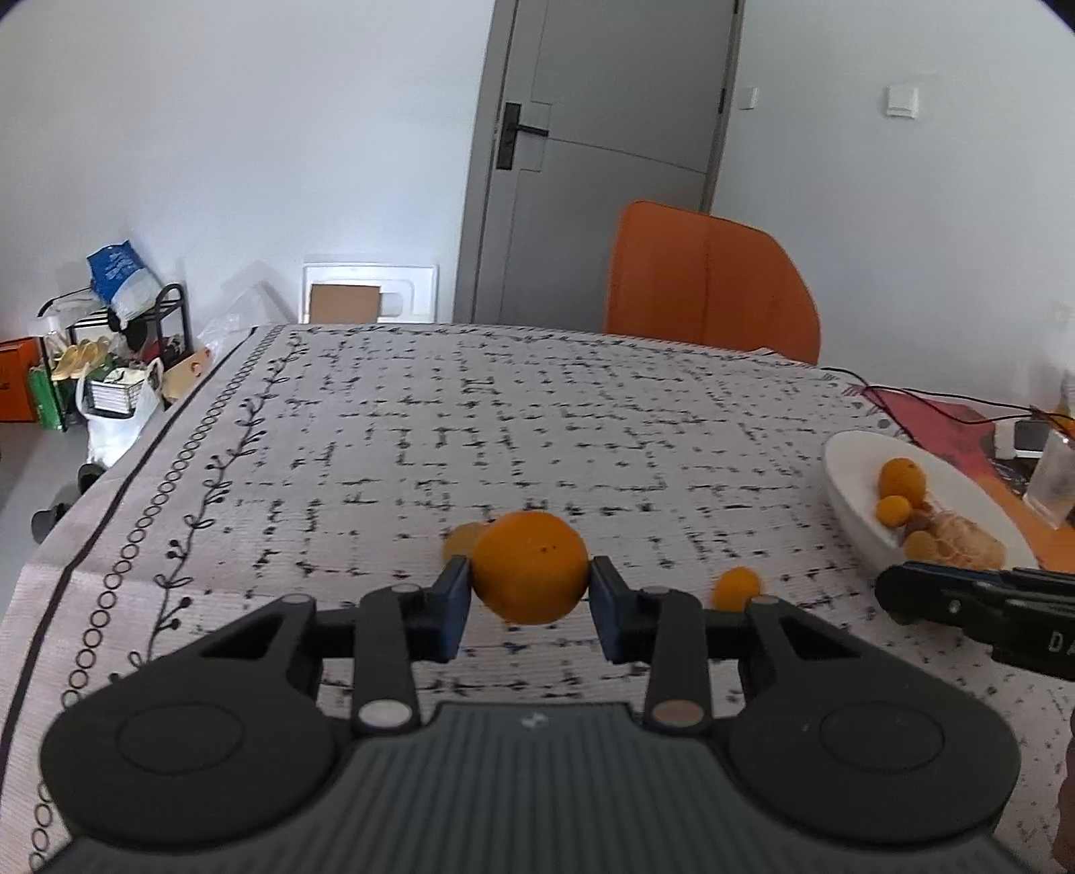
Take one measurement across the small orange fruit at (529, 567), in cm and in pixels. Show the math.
True size ≈ 3.3 cm
Endpoints: (529, 511), (529, 624)
Size in the image = 624 - 511 = 113 px
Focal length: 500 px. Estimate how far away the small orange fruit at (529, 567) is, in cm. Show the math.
Depth = focal length × true size / size in the image = 500 × 3.3 / 113 = 14.6 cm
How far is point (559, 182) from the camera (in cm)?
149.6
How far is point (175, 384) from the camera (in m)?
1.306
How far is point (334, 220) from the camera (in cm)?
142.7
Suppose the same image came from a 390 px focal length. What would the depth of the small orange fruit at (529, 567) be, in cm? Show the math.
Depth = focal length × true size / size in the image = 390 × 3.3 / 113 = 11.4 cm
